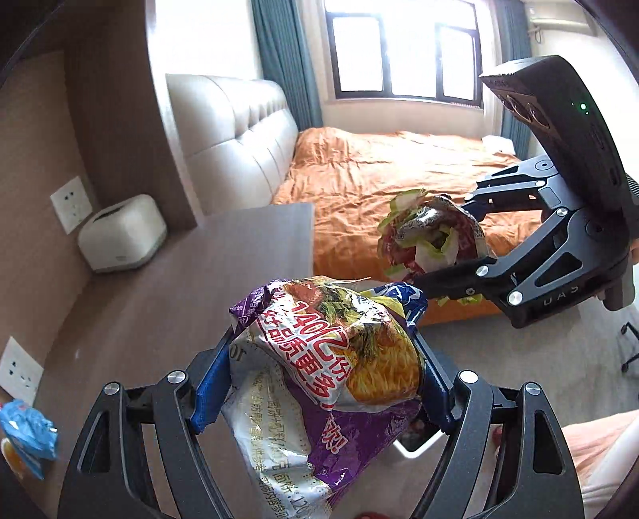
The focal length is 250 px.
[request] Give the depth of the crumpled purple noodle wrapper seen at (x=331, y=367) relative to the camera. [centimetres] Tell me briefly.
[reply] About 7.1 cm.
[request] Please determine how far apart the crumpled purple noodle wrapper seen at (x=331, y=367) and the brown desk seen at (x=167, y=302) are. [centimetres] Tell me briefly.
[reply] About 26.6 cm apart.
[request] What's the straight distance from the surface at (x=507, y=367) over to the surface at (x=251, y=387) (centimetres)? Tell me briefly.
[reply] It comes to 121.4 cm.
